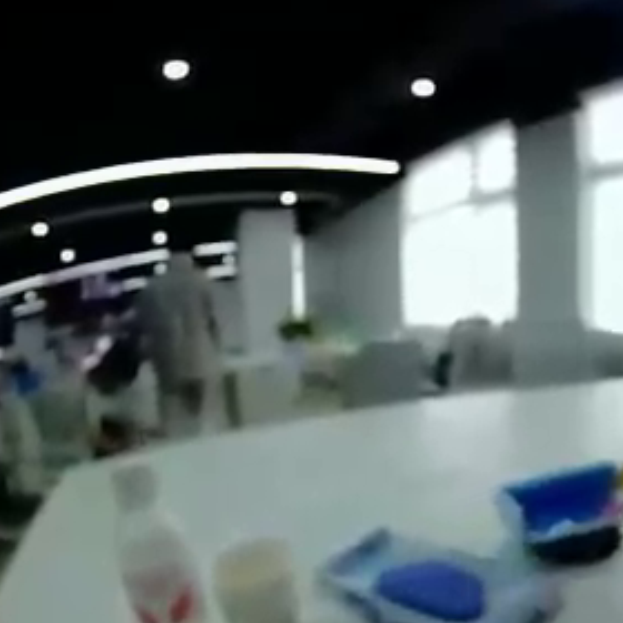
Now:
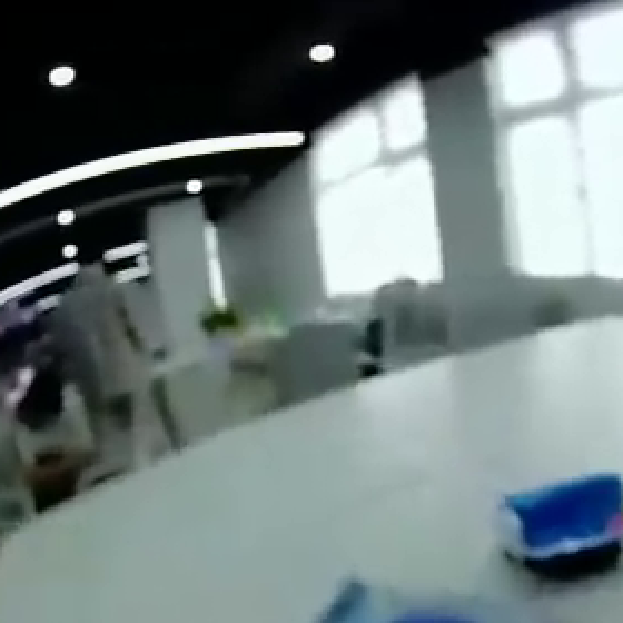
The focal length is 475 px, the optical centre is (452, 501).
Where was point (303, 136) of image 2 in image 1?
[398, 166]
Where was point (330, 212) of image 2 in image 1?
[416, 243]
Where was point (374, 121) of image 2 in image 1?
[468, 161]
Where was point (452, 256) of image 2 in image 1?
[527, 301]
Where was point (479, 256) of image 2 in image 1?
[552, 304]
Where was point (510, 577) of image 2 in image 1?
[517, 550]
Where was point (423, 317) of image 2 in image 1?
[493, 357]
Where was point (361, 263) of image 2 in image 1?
[439, 296]
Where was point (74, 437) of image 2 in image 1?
[142, 408]
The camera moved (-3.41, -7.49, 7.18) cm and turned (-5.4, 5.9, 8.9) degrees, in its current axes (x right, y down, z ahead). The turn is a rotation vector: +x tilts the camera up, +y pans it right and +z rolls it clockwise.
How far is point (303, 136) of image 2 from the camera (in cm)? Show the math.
Match in image 1: (398, 166)
Lens distortion: too large to triangulate
Estimated depth: about 359.6 cm
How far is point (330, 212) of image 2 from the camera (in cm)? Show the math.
Match in image 1: (416, 243)
Lens distortion: too large to triangulate
Estimated depth: about 390.4 cm
